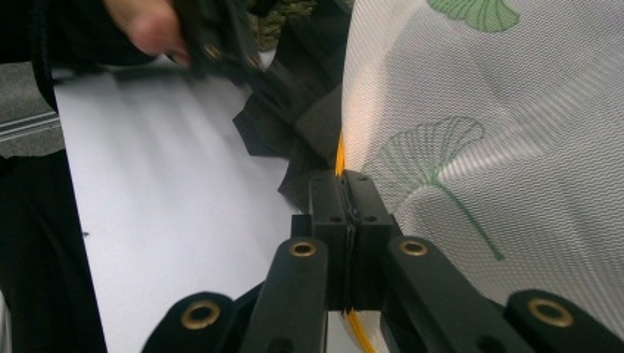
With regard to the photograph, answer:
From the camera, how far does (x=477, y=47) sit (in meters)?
0.131

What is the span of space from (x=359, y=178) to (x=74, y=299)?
256 millimetres

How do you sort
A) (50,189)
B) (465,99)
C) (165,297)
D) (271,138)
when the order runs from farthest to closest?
(50,189) > (271,138) > (165,297) > (465,99)

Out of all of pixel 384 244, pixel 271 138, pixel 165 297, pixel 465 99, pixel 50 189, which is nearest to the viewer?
pixel 384 244

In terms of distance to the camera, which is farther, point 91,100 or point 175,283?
point 91,100

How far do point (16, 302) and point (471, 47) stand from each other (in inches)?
12.46

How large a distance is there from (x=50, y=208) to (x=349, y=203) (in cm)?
30.6

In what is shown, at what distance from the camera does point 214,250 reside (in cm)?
18.7

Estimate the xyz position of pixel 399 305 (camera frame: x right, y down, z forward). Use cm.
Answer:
(1.8, 2.7, 6.6)

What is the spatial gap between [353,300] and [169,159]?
0.604ft

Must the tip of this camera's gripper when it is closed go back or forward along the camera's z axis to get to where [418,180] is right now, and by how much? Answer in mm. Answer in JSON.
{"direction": "forward", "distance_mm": 24}

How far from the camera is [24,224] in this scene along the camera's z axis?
0.261 metres

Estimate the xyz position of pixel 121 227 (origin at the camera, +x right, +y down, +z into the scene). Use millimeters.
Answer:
(-114, 31, 191)

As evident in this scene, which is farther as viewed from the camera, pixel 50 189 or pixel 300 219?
pixel 50 189

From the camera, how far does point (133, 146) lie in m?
0.226

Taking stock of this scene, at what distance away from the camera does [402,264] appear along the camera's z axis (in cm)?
6.3

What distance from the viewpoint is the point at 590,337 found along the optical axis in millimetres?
49

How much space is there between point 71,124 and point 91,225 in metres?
0.093

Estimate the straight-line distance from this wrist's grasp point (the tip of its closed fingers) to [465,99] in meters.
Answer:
0.071

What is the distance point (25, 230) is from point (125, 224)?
13.8 centimetres

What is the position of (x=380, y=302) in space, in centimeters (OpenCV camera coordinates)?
(1.7, 3.1, 7.7)

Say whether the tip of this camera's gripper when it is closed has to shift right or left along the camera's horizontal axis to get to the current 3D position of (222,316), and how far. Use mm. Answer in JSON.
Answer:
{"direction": "left", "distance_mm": 24}

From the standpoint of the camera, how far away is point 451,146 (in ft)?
0.437

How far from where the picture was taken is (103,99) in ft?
0.826

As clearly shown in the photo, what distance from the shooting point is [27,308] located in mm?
221

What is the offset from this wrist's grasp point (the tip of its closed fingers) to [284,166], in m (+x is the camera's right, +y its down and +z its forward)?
(-0.027, -0.013, 0.112)
